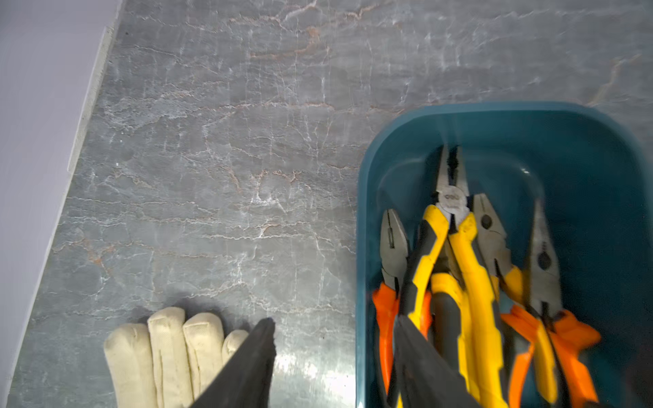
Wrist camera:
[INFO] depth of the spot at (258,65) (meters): 0.23
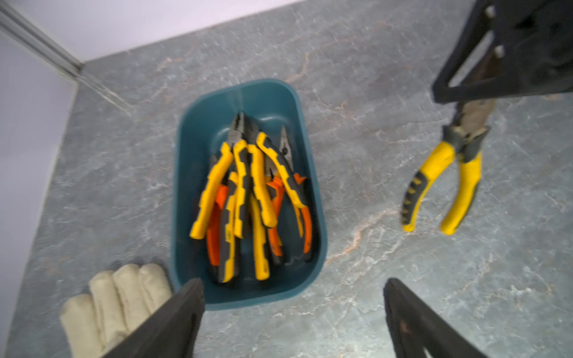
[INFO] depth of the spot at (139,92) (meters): 0.39
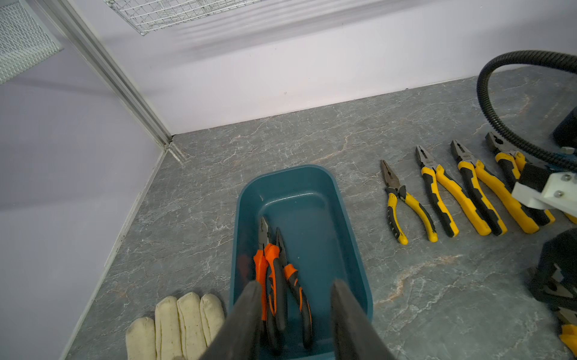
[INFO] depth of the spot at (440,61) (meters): 0.50
